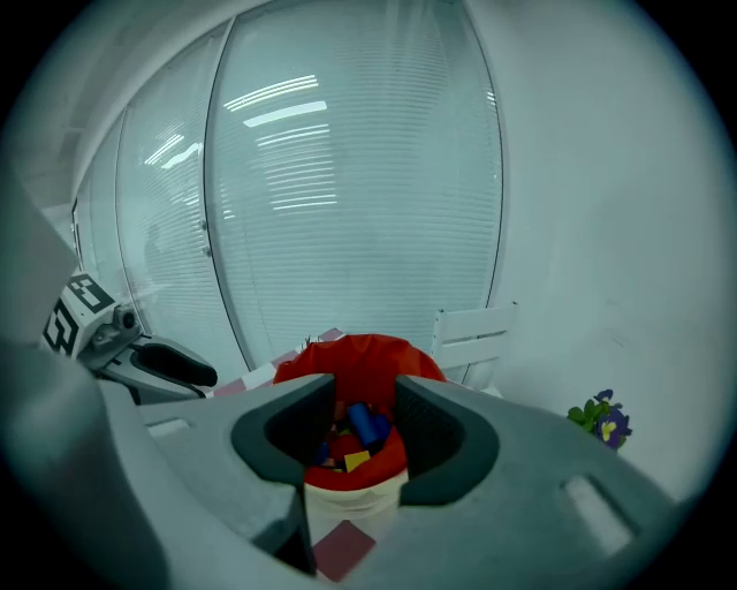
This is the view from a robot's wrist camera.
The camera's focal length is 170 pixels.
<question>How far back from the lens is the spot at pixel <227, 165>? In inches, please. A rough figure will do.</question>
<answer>18 inches.</answer>
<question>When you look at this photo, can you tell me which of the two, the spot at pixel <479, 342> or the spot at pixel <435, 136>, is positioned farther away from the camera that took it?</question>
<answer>The spot at pixel <479, 342>.</answer>
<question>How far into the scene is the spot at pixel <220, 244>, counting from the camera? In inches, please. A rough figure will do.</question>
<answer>22 inches.</answer>
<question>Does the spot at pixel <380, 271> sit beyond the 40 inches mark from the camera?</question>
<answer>No.</answer>
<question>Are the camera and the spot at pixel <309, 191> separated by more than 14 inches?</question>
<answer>Yes.</answer>
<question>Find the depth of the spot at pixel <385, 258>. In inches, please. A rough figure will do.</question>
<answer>23 inches.</answer>
